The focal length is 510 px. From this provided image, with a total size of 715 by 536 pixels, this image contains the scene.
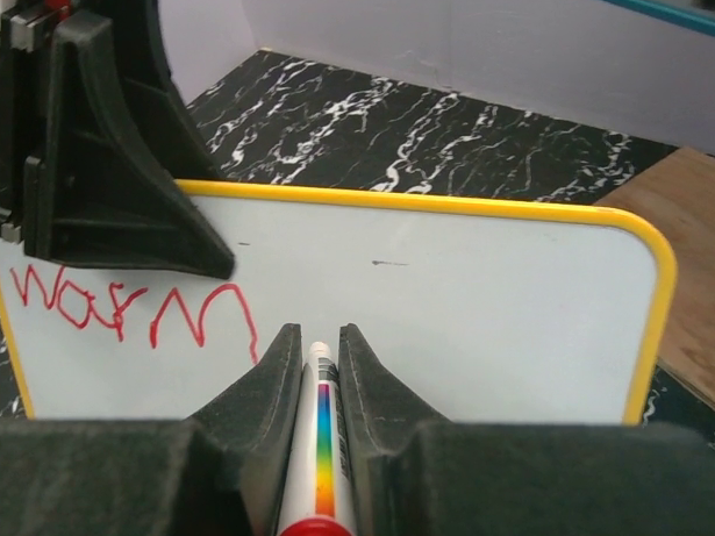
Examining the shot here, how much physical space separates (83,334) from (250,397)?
0.782 ft

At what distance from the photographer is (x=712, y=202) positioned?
1.603 feet

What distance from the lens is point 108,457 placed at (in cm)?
3.2

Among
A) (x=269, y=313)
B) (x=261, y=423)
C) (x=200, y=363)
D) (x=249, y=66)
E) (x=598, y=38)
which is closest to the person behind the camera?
(x=261, y=423)

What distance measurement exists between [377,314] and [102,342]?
0.541 ft

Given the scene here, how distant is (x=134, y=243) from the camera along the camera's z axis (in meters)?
0.217

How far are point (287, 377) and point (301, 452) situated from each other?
0.057 ft

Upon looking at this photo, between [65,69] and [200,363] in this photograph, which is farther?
[200,363]

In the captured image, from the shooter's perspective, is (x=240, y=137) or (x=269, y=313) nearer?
(x=269, y=313)

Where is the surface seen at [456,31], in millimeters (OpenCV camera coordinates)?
(122, -294, 634)

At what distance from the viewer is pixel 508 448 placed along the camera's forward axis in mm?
34

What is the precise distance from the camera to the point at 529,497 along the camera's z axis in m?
0.032

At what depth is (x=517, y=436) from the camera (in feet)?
0.114

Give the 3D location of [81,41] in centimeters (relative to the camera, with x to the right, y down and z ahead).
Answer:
(-8.6, -7.0, 15.0)

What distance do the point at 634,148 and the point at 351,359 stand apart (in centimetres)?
56.7

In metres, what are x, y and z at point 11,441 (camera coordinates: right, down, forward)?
(-0.023, 0.012, 0.032)

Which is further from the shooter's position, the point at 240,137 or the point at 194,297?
the point at 240,137

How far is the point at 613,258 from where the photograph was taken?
0.192 meters

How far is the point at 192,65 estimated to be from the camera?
2.643 ft

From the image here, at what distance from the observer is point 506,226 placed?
20.0cm

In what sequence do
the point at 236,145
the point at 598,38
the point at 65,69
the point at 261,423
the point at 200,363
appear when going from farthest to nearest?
the point at 236,145
the point at 598,38
the point at 200,363
the point at 65,69
the point at 261,423

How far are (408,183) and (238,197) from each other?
387mm

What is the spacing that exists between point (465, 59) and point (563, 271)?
531 millimetres
